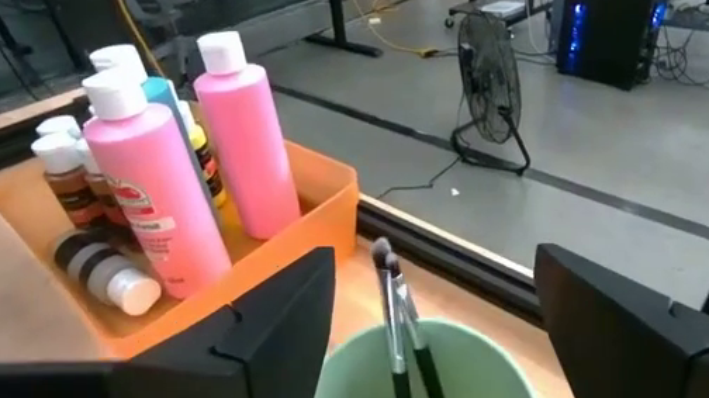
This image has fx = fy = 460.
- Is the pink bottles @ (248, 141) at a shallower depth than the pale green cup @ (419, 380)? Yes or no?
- no
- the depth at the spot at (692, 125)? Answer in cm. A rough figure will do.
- 195 cm
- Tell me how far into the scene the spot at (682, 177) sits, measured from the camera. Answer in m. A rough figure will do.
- 1.67 m
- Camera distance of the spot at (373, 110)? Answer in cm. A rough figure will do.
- 246 cm
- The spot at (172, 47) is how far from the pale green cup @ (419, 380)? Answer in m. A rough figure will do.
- 3.35 m
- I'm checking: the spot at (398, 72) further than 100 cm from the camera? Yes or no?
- yes
